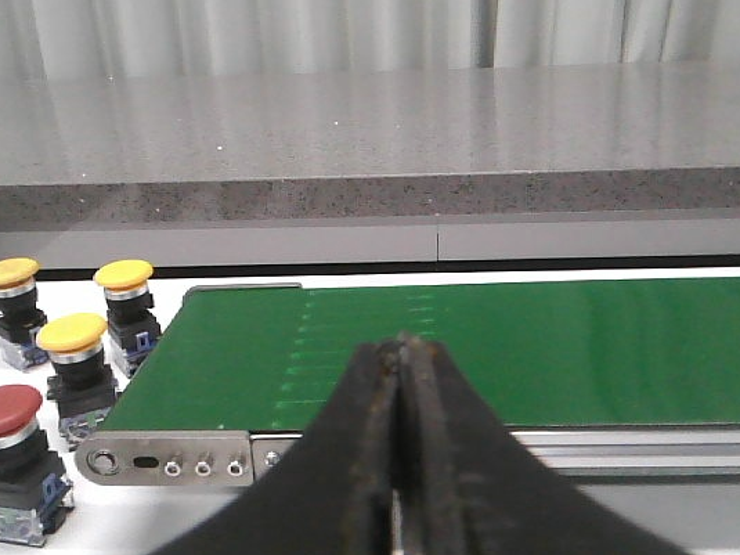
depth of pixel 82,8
107.8 centimetres
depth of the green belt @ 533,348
37.3 centimetres
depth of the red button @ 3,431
33.1 centimetres
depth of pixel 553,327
39.2 centimetres
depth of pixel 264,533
6.5 centimetres
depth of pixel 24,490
34.5 centimetres
